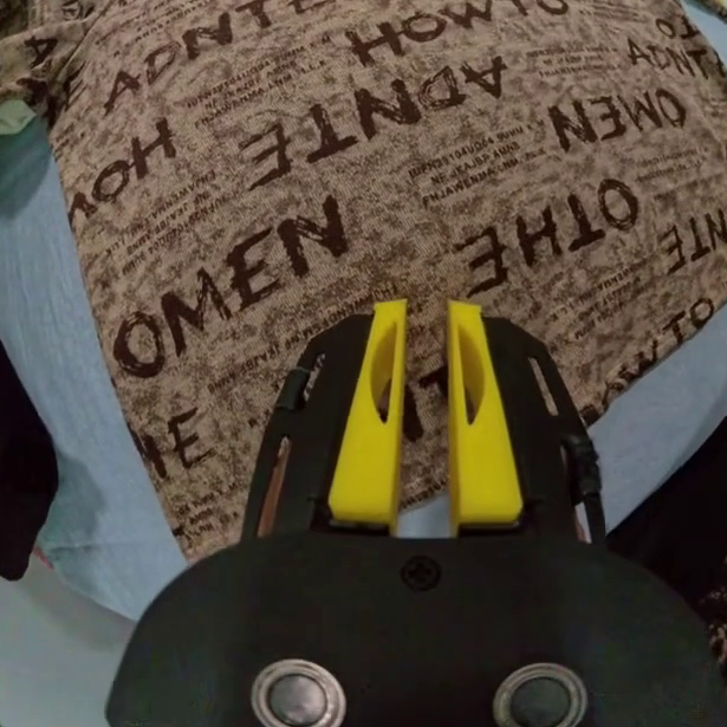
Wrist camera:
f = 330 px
- The surface at [581, 271] to the surface at [628, 526], how far, in centimetres?
- 26 cm
- Is it the case that the surface at [672, 350] lies farther from the camera than the surface at [655, 181]? Return a boolean.
- true
- The surface at [581, 271] closer than 43 cm to the lens? Return a boolean.
- true
- Is it the surface at [628, 526] or the surface at [653, 111] that's farther from the camera?
- the surface at [628, 526]
- am i right that the surface at [630, 467] is further from camera than the surface at [570, 112]
Return a boolean.
- true
- Estimate the real-world distance between the surface at [655, 181] and the surface at [570, 112]. Report lengths in centimetres.
- 9 cm
- What distance separates the surface at [672, 350] from the surface at [653, 111], in centimetres?
- 20 cm
